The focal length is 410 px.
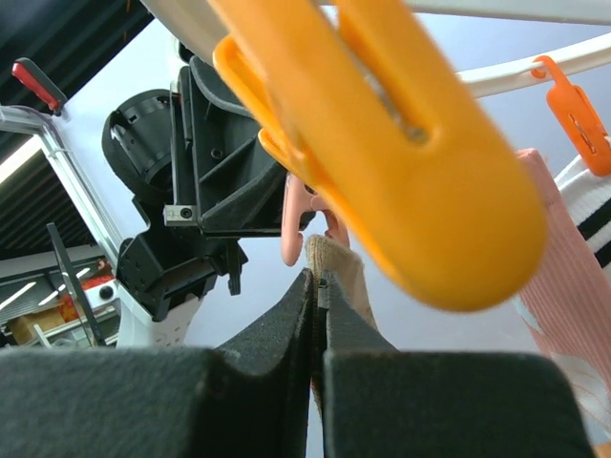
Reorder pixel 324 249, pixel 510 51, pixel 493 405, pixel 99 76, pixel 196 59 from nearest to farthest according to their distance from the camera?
pixel 493 405 < pixel 324 249 < pixel 196 59 < pixel 510 51 < pixel 99 76

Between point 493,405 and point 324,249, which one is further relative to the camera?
point 324,249

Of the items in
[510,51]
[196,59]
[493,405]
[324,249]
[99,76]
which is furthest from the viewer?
[99,76]

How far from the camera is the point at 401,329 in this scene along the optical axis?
674 mm

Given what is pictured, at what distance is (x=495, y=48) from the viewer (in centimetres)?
57.9

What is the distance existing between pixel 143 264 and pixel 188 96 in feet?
0.516

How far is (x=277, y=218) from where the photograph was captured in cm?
21.5

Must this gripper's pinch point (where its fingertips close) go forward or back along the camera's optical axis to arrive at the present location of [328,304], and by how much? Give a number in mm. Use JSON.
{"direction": "back", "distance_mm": 42}

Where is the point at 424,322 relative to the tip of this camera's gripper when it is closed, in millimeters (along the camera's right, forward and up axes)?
(190, 510, -135)

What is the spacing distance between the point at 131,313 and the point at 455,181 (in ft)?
1.272

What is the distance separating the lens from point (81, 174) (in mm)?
808

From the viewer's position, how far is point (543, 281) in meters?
0.185

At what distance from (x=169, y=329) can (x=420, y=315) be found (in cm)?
41.4

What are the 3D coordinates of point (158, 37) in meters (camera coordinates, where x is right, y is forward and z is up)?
(-0.247, 0.708, 0.323)

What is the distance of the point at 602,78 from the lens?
21.23 inches

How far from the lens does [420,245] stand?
0.134 ft

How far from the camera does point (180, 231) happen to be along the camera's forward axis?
0.321 metres

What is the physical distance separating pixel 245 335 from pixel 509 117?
61.8cm

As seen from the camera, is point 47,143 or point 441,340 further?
point 47,143

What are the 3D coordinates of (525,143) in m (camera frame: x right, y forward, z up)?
(0.327, 0.583, 0.127)

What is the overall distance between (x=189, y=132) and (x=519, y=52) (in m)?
0.549

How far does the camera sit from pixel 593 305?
17.2 cm

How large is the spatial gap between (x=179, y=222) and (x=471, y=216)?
19.9cm

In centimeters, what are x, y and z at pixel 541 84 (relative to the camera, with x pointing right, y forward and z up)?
(34.3, 56.6, 21.0)

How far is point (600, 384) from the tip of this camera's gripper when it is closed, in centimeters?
15.6

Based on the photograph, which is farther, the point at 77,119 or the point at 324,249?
the point at 77,119

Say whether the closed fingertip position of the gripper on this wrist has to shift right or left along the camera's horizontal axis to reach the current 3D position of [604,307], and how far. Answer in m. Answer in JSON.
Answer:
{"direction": "right", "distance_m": 0.125}
